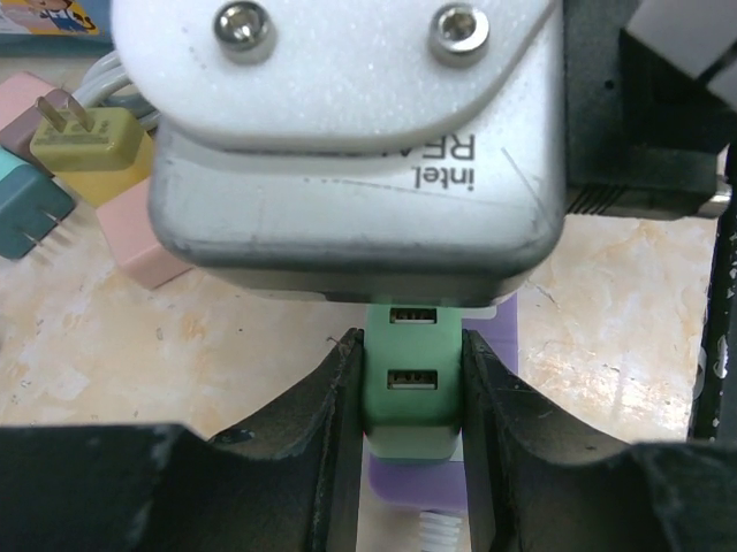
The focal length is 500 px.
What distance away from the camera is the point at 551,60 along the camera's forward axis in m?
0.05

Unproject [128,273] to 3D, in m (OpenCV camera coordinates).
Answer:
(-0.102, -0.001, 0.221)

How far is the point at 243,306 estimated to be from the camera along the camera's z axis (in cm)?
22.9

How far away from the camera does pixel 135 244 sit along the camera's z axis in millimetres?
220

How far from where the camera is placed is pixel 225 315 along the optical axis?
22.8cm

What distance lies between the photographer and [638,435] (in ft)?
0.60

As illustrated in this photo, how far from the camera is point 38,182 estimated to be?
0.804ft

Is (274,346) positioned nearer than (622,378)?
No

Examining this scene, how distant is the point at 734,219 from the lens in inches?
8.41

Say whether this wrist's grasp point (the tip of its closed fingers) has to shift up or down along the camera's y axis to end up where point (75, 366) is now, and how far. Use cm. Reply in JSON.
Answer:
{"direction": "down", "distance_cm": 2.0}

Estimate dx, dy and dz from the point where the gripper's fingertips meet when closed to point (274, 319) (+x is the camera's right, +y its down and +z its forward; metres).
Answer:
(-0.055, 0.000, 0.075)

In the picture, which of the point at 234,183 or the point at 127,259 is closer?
the point at 234,183

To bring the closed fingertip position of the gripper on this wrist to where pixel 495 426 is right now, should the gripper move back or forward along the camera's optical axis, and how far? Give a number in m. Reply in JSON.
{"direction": "back", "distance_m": 0.070}

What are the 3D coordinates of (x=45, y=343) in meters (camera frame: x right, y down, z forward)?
(-0.143, 0.030, 0.234)

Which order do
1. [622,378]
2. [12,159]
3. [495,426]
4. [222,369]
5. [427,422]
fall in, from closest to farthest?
[495,426], [427,422], [622,378], [222,369], [12,159]

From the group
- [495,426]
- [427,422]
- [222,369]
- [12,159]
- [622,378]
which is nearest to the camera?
[495,426]

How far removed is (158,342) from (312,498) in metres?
0.19

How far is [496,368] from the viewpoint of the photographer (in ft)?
0.35

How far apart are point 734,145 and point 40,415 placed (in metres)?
0.34

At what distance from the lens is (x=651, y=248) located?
215mm

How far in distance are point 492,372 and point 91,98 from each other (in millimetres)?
229

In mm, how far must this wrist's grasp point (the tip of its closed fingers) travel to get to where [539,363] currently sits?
78

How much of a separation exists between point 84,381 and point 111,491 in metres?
0.22

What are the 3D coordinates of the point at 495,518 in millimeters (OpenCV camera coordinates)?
(18, 34, 68)

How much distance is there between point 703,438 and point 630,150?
0.594 ft

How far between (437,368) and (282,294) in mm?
67
